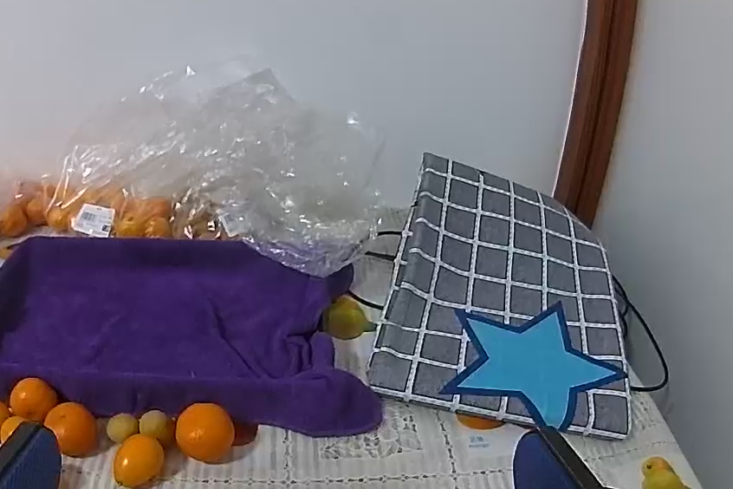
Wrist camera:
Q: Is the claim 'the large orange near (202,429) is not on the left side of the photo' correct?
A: no
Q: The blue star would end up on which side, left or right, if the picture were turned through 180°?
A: left
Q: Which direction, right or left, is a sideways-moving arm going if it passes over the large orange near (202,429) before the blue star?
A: right
